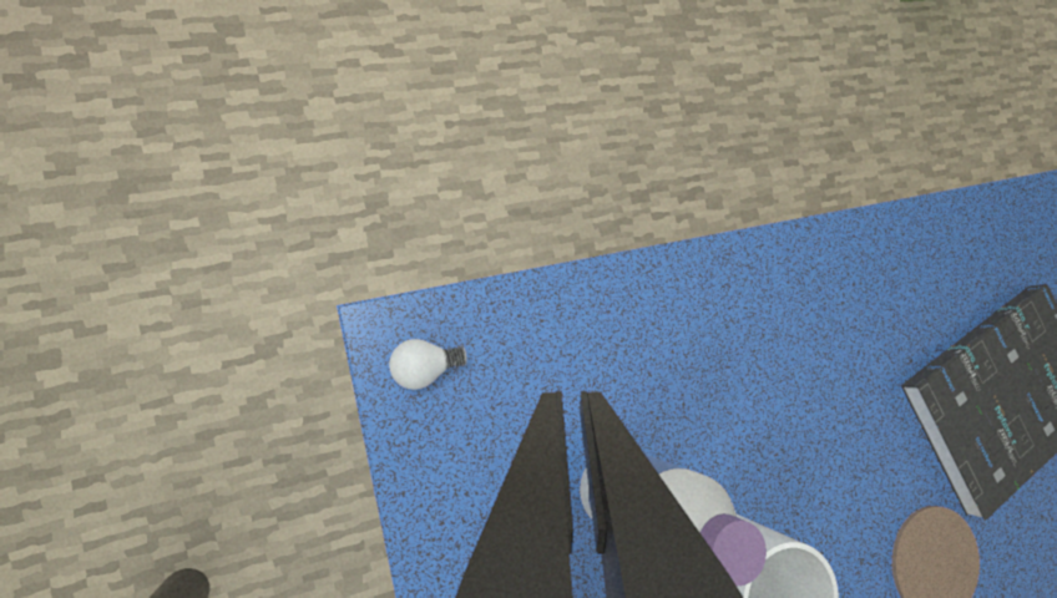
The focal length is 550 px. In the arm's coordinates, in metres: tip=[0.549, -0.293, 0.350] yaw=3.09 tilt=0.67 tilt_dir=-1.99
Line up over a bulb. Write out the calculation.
Bulb: at (423, 363)
Where the gripper would land if it went straight down: (442, 371)
Offset right in the image: about -0.015 m
Offset up in the image: about 0.006 m
Image right, in the arm's axes = (cos(yaw), sin(yaw)) = (cos(3.09), sin(3.09)) = (-0.999, 0.052)
Image up, in the arm's axes = (-sin(yaw), cos(yaw)) = (-0.052, -0.999)
Move = offset right * image right + offset up * image up = -0.015 * (-0.999, 0.052) + 0.006 * (-0.052, -0.999) = (0.015, -0.007) m
Target = tip + move = (0.549, -0.293) + (0.015, -0.007) = (0.564, -0.300) m
Length of the move = sqrt(0.015^2 + (-0.007)^2) = 0.017 m
Lined up already (within 0.02 m)? 0.017 < 0.02, so yes
